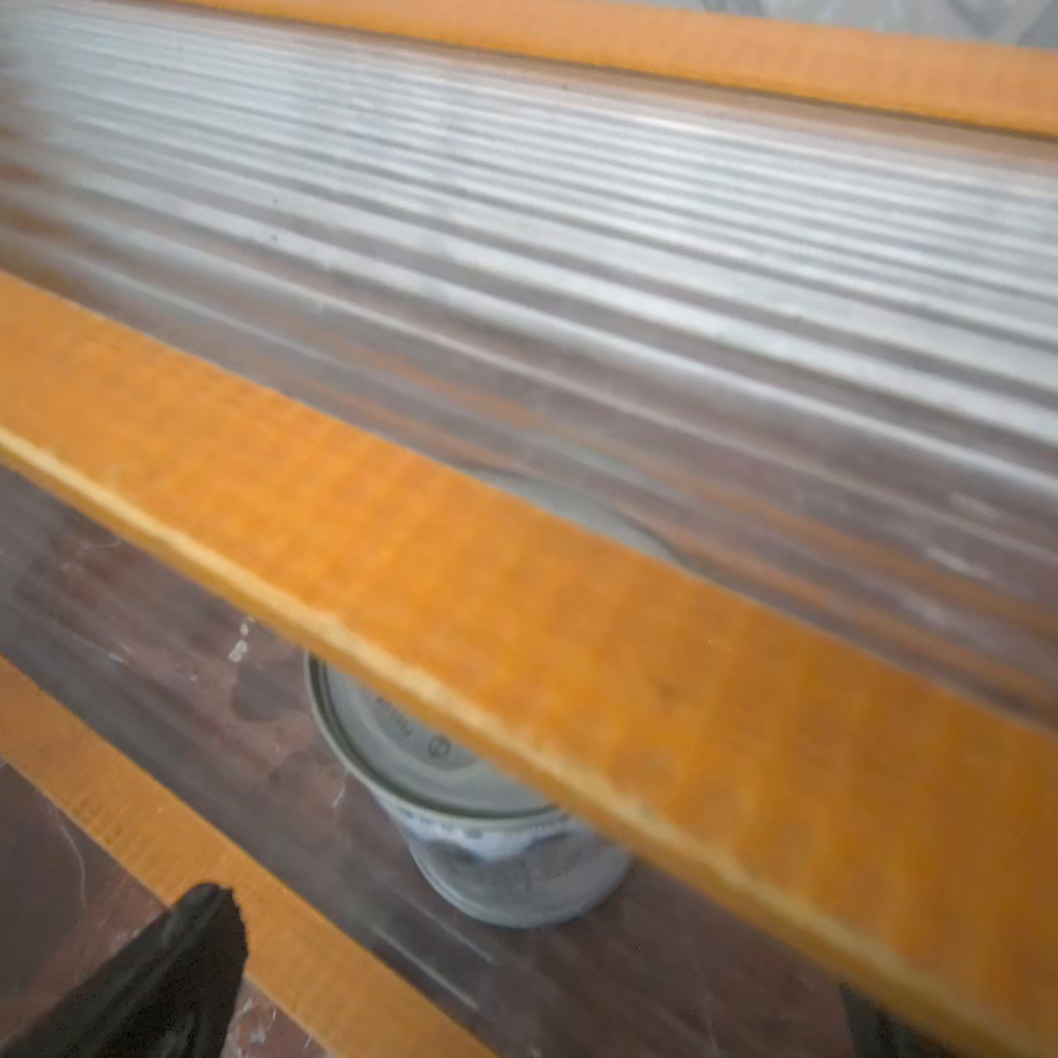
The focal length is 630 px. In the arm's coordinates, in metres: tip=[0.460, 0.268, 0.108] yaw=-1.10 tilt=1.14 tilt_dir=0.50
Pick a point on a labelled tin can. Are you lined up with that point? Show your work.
Labelled tin can: pixel (492, 828)
Going straight down, the gripper lands at: (539, 909)
Gap right in the picture ≈ -0.008 m
Gap up in the picture ≈ 0.012 m
Picture right, in the arm's axes = (cos(yaw), sin(yaw)) = (cos(-1.10), sin(-1.10)) = (0.454, -0.891)
Picture up, in the arm's axes = (-sin(yaw), cos(yaw)) = (0.891, 0.454)
Move = gap right * picture right + gap up * picture up = -0.008 * (0.454, -0.891) + 0.012 * (0.891, 0.454) = (0.007, 0.013) m
New position = tip + move = (0.460, 0.268) + (0.007, 0.013) = (0.467, 0.281) m
Distance to move = sqrt(0.007^2 + 0.013^2) = 0.015 m
Lined up (within 0.02 m)? 0.015 < 0.02, so yes
